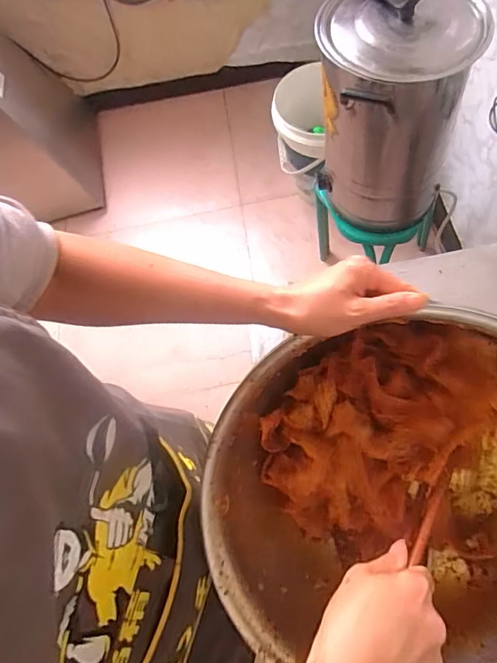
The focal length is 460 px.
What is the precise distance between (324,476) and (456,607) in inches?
8.28

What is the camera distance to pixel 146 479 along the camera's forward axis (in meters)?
0.362

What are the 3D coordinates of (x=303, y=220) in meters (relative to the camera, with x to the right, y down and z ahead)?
(0.202, -0.402, 1.593)

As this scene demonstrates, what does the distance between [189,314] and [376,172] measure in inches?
22.08

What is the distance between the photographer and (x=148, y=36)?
1.580m

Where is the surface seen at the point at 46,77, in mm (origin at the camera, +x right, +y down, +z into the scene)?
(-708, -920, 1671)

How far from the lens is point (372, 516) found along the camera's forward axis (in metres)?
0.536

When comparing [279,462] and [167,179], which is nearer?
[279,462]

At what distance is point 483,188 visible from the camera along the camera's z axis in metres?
1.057

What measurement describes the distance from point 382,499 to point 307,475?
0.085 meters

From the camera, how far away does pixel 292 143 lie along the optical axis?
1269 millimetres

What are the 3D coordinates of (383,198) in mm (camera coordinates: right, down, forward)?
(264, -263, 845)

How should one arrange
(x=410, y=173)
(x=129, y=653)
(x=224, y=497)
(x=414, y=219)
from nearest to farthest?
(x=129, y=653) < (x=224, y=497) < (x=410, y=173) < (x=414, y=219)

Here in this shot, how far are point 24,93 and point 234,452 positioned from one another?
1680 mm

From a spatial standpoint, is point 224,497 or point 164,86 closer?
point 224,497

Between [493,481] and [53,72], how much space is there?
1.858 meters

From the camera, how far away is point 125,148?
1.865 meters

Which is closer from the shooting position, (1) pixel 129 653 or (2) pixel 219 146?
(1) pixel 129 653

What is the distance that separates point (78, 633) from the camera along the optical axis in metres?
0.306

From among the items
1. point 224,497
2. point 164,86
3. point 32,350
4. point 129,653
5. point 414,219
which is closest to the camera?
point 32,350

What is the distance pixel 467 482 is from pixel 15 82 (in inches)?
71.24

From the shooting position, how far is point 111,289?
392 mm

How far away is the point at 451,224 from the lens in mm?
1250
